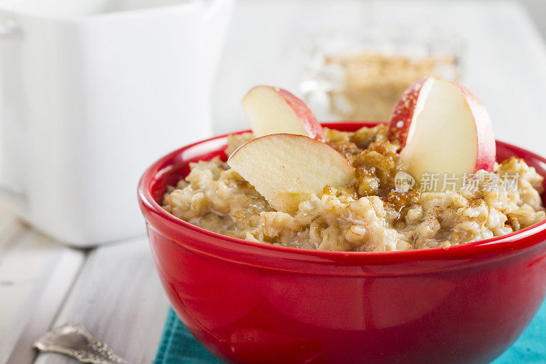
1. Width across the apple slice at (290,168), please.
30 millimeters
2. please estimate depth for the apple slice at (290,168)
396 millimeters
